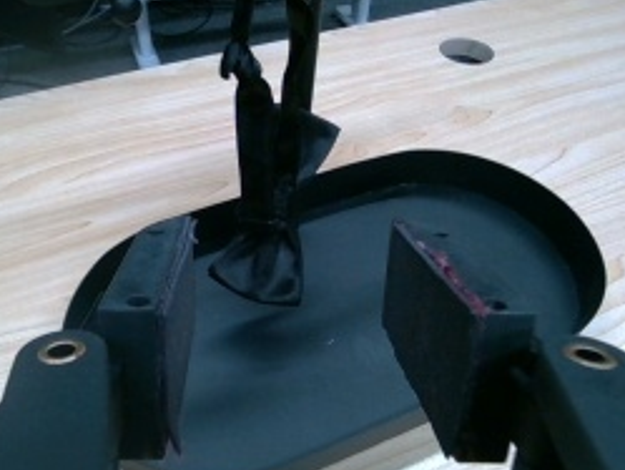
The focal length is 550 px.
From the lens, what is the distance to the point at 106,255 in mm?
286

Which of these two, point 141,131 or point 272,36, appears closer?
point 141,131

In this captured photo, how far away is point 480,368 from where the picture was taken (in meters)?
0.08

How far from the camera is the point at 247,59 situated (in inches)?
7.69

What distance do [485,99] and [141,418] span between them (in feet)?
1.49

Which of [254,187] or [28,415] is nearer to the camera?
[28,415]

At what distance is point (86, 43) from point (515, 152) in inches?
65.29

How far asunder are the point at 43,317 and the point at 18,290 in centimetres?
2.8

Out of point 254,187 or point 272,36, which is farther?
point 272,36

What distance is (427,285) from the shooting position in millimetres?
89

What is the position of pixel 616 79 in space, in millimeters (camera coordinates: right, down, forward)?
(260, -135, 509)

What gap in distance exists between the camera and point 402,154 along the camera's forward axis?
0.36 m

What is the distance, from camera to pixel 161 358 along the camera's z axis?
73 millimetres

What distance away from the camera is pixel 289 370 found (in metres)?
0.28

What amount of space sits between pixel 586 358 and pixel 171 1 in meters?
2.13

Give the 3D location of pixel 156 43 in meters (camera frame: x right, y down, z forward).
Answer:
(-0.514, -0.629, 1.738)

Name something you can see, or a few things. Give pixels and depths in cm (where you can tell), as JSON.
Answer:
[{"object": "strap", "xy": [272, 167], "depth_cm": 24.4}, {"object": "tray", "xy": [460, 242]}]

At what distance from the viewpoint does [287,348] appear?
0.955ft
